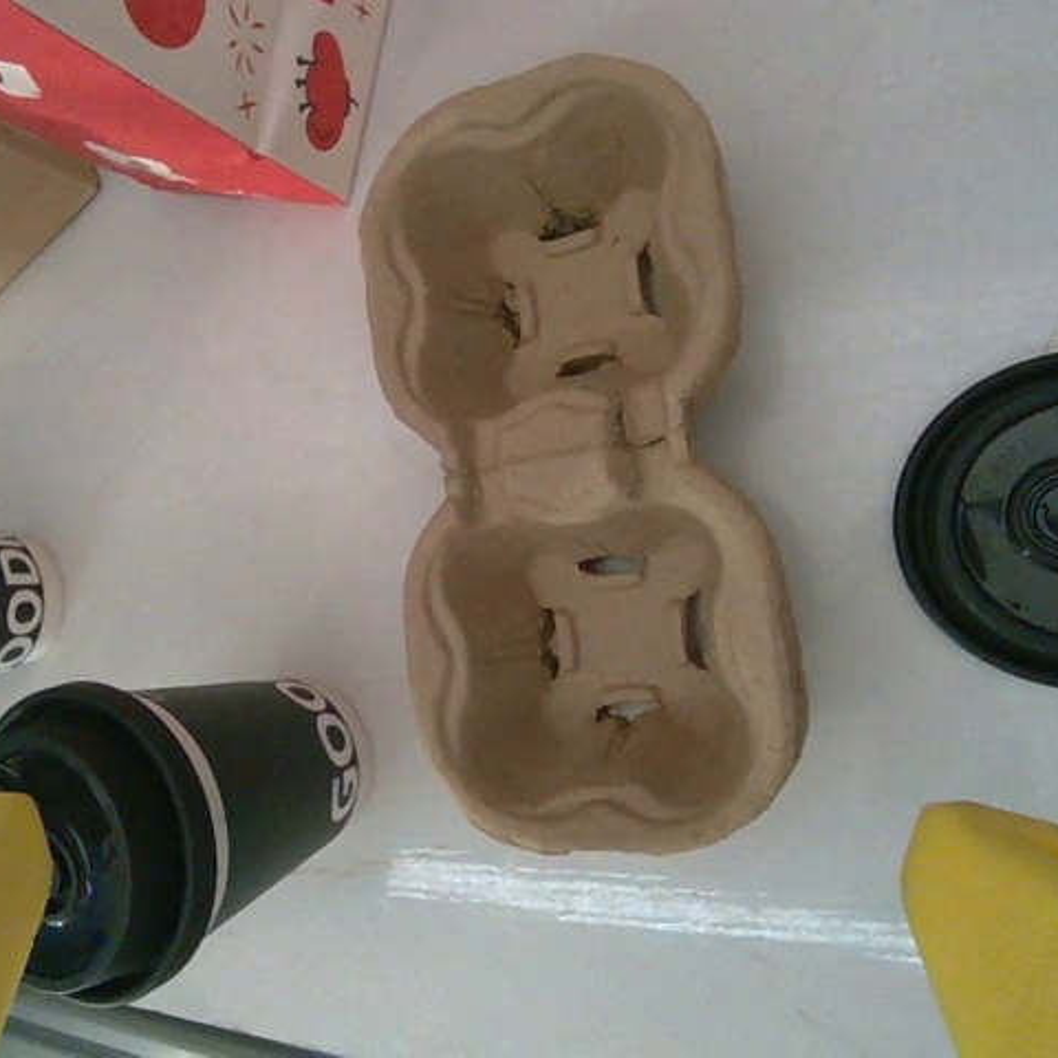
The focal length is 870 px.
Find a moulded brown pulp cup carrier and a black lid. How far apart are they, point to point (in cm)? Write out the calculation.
Moulded brown pulp cup carrier: at (607, 673), depth ≈ 27.1 cm
Black lid: at (1032, 512), depth ≈ 22.0 cm
Gap in the image plane ≈ 11.2 cm
Depth gap = 27.1 - 22.0 = 5.1 cm
Distance = √(gap in the image plane² + depth gap²) = √(11.2² + 5.1²) = 12.3 cm
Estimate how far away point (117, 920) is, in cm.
21.8
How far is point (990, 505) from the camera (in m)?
0.23
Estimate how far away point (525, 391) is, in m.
0.28
